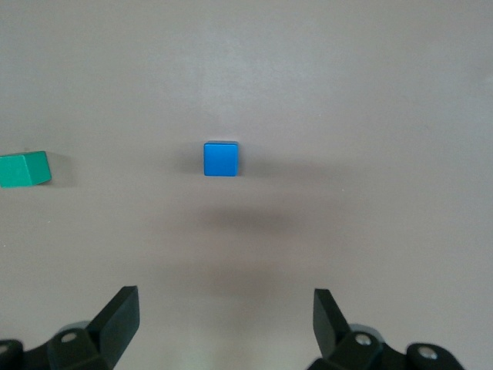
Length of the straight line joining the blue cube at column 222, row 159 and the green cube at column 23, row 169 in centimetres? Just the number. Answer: 30.5
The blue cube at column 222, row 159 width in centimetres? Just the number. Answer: 5.3
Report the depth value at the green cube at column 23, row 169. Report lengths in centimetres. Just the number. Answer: 45.1
